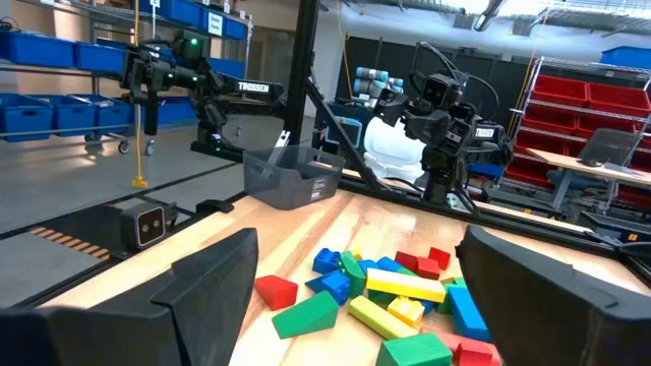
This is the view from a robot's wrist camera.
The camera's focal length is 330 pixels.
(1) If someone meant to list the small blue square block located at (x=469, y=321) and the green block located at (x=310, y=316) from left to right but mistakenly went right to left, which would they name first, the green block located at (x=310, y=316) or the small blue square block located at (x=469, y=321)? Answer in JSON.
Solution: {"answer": "the small blue square block"}
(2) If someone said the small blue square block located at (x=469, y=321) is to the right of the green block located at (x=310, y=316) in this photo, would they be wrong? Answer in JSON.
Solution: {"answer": "no"}
